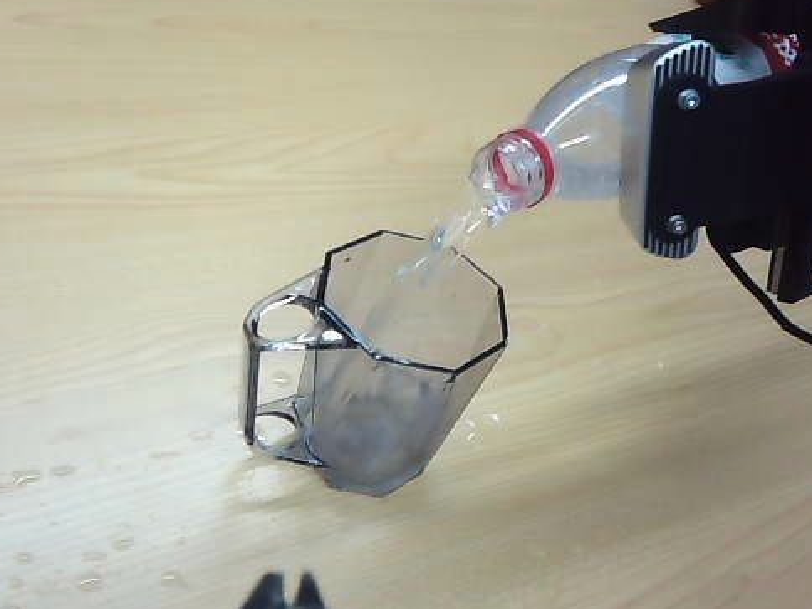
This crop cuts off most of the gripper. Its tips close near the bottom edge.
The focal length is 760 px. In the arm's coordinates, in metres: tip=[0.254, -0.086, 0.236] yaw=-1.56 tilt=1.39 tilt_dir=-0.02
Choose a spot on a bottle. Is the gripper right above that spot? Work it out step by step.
Bottle: at (567, 146)
Going straight down, the gripper lands: below the image
Error right in the image ≈ 0.096 m
Error up in the image ≈ 0.228 m
Image right, in the arm's axes = (cos(yaw), sin(yaw)) = (cos(-1.56), sin(-1.56)) = (0.011, -1.000)
Image up, in the arm's axes = (-sin(yaw), cos(yaw)) = (1.000, 0.011)
Move = error right × image right + error up × image up = 0.096 × (0.011, -1.000) + 0.228 × (1.000, 0.011) = (0.229, -0.093) m
Goal = tip + move = (0.254, -0.086) + (0.229, -0.093) = (0.483, -0.179) m
Distance to move = √(0.229² + (-0.093)²) = 0.247 m
Lined up (within 0.02 m)? 0.247 ≥ 0.02, so no
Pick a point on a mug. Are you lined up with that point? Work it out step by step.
Mug: at (391, 381)
Going straight down, the gripper lands: below the image
Error right in the image ≈ 0.038 m
Error up in the image ≈ 0.157 m
Image right, in the arm's axes = (cos(yaw), sin(yaw)) = (cos(-1.56), sin(-1.56)) = (0.011, -1.000)
Image up, in the arm's axes = (-sin(yaw), cos(yaw)) = (1.000, 0.011)
Move = error right × image right + error up × image up = 0.038 × (0.011, -1.000) + 0.157 × (1.000, 0.011) = (0.157, -0.036) m
Goal = tip + move = (0.254, -0.086) + (0.157, -0.036) = (0.411, -0.122) m
Distance to move = √(0.157² + (-0.036)²) = 0.161 m
Lined up (within 0.02 m)? 0.161 ≥ 0.02, so no
